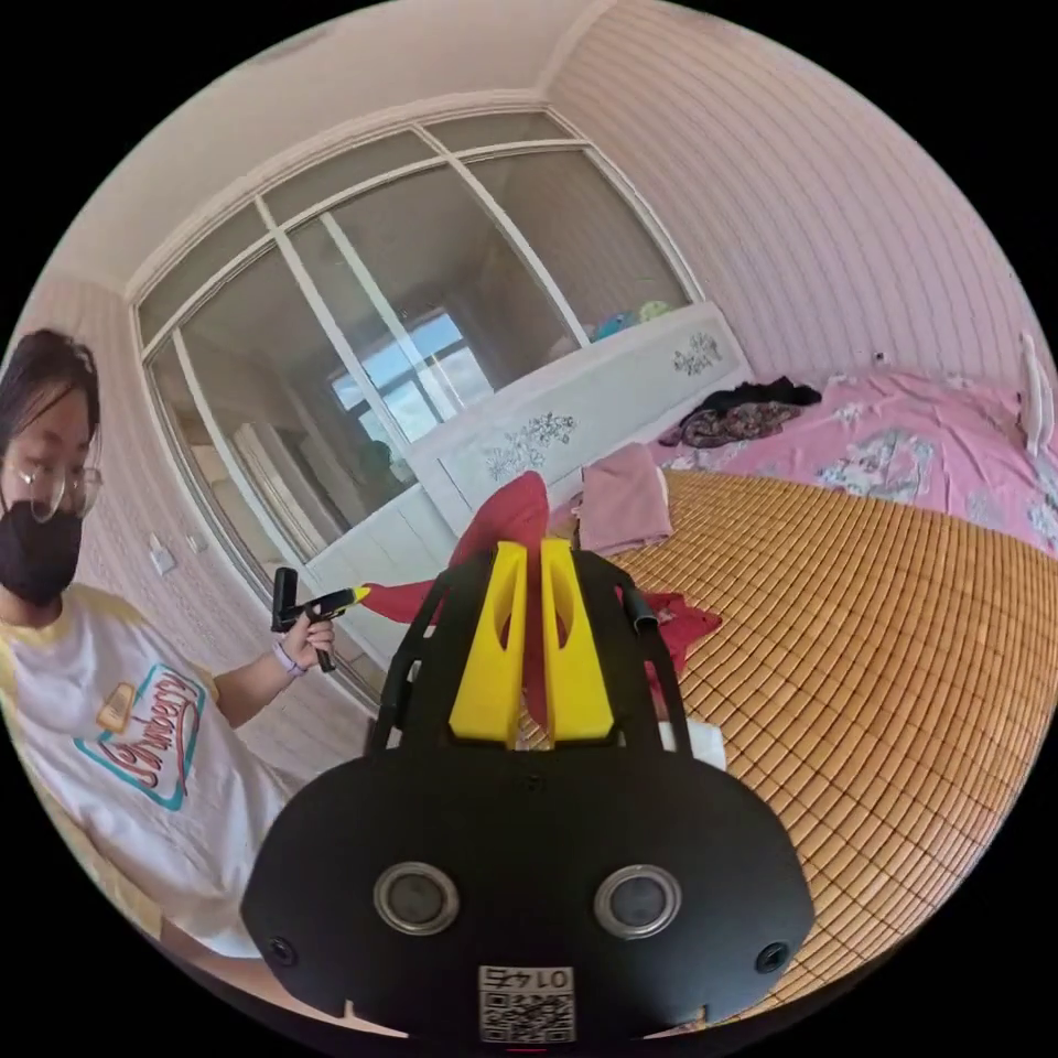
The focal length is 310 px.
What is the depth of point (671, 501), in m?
0.851
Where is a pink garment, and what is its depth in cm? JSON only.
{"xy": [623, 501], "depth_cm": 79.9}
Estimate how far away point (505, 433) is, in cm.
115.4
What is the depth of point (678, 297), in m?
1.412
